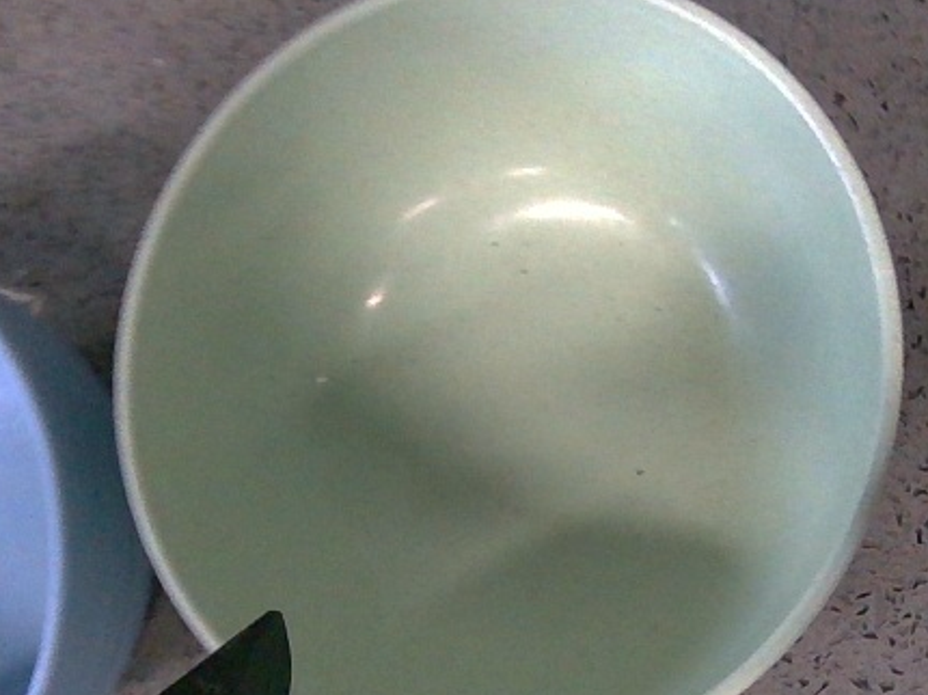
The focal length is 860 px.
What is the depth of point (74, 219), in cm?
21.0
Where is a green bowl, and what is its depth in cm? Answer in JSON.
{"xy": [510, 385], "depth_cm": 18.2}
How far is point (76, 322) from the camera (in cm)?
20.9
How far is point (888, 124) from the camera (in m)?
0.167
